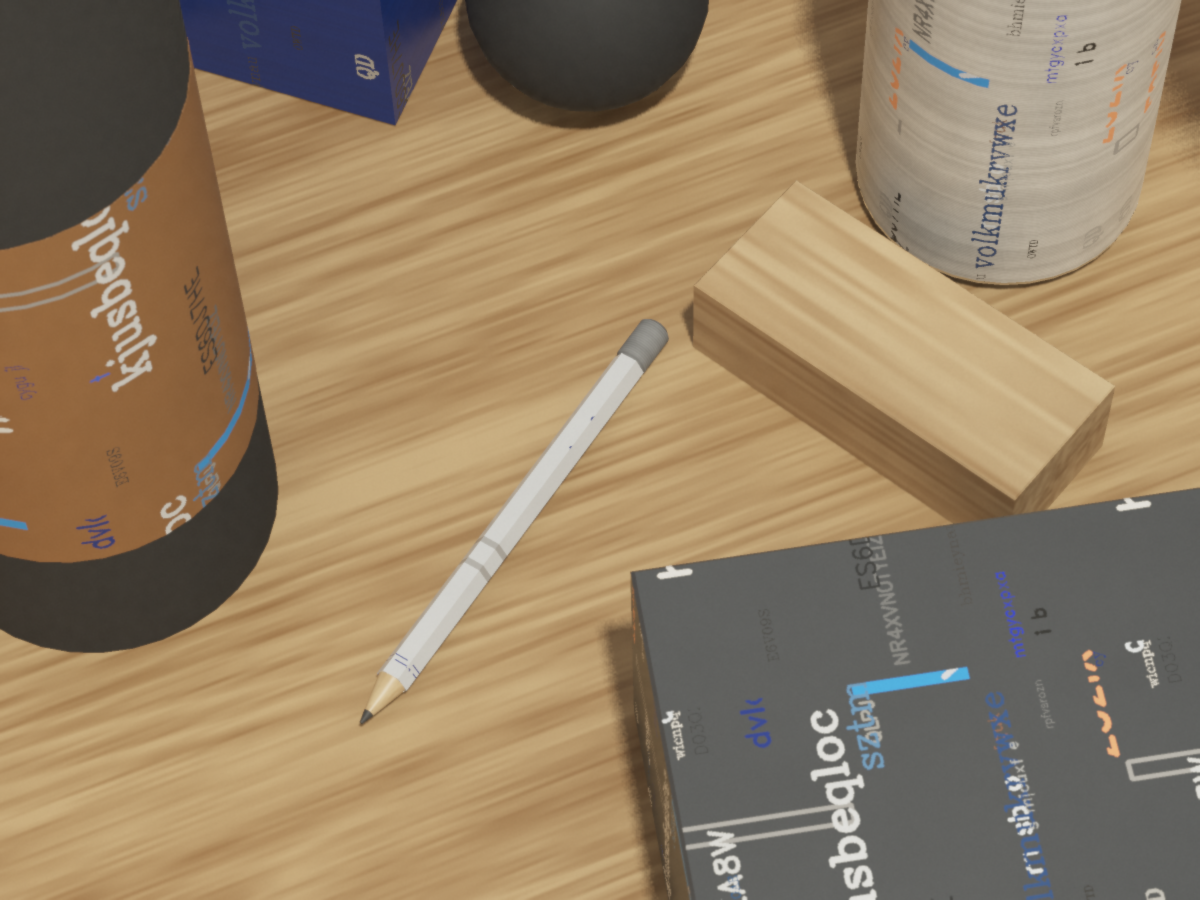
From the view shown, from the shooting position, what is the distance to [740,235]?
0.743m

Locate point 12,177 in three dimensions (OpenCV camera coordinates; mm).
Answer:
(-99, -46, 547)

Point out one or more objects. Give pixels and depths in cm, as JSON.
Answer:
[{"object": "pencil", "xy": [516, 515], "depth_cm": 69.8}]

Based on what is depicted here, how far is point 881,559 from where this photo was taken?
0.628m

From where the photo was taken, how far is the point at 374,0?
722 millimetres

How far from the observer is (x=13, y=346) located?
588 mm

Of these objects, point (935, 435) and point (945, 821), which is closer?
point (945, 821)

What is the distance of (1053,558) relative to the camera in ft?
2.057

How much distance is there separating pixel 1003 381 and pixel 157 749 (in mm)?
196

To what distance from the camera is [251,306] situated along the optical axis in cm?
73.6

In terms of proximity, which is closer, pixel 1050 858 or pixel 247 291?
pixel 1050 858

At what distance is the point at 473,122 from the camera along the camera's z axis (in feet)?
2.499

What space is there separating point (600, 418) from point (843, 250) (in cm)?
6.5

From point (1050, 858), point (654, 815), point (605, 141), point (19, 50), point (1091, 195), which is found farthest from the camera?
point (605, 141)

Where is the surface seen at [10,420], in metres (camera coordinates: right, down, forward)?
(-0.111, -0.006, 0.609)

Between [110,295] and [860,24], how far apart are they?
0.828ft

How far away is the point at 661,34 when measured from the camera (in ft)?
2.384

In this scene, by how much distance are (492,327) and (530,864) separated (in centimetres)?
13.2
